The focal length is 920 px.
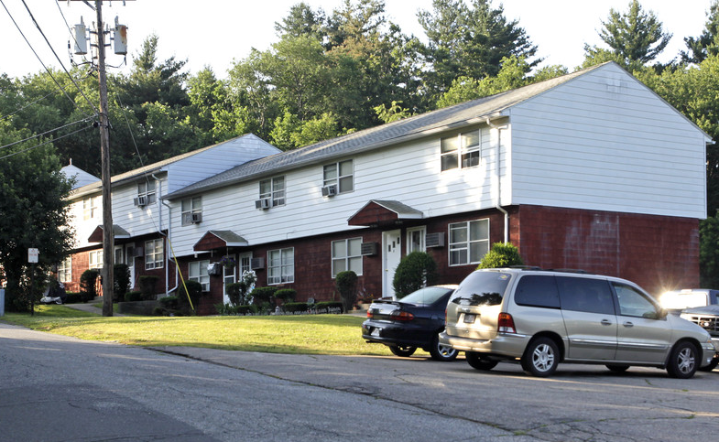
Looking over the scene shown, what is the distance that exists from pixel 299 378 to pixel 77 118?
64177 millimetres

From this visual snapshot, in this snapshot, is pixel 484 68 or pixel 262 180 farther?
pixel 484 68

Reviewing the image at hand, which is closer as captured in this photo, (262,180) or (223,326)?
(223,326)

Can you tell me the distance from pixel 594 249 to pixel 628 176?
2.94m

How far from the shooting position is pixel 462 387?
12.8 meters

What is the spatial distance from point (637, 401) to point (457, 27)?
224 ft

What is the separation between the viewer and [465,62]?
71.8 m

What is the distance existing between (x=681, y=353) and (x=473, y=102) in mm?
19127

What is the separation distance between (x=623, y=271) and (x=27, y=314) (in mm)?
20885

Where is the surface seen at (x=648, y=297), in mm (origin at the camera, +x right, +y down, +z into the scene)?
(4990, 1329, 16190)

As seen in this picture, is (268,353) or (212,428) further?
(268,353)

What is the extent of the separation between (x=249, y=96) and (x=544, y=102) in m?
50.2

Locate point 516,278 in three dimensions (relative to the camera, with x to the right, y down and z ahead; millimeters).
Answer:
(2560, 945, 15257)

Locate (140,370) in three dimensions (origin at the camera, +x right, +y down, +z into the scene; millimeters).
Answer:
(-3186, 2173, 13301)

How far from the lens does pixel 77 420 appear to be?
9158mm

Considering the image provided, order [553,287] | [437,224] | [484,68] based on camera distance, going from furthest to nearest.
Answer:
[484,68]
[437,224]
[553,287]

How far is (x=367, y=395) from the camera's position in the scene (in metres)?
11.8

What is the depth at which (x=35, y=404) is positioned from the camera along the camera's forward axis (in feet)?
33.1

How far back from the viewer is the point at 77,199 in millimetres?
51289

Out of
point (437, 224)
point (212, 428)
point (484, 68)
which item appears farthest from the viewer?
point (484, 68)

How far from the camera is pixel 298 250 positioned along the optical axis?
119ft

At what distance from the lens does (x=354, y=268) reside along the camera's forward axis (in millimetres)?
33177

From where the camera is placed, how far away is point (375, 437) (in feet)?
28.3
